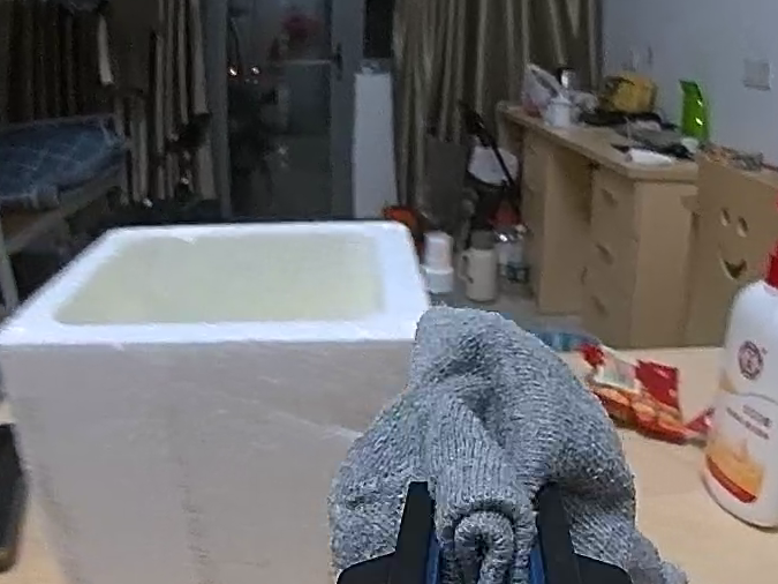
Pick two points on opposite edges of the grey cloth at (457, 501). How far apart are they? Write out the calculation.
Actual span ≈ 5.3 cm
Opposite edges: (334, 561), (613, 427)
Span in pixels = √((613 − 334)² + (561 − 427)²) = 310 px
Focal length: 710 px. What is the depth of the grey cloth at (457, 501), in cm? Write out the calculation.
Distance = focal length × actual span ÷ span in pixels = 710 × 5.3 ÷ 310 = 12.1 cm
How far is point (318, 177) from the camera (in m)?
3.79
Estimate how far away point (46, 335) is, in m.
0.24
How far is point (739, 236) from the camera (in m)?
1.13
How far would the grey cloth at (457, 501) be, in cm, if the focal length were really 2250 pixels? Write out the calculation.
Distance = focal length × actual span ÷ span in pixels = 2250 × 5.3 ÷ 310 = 38.5 cm
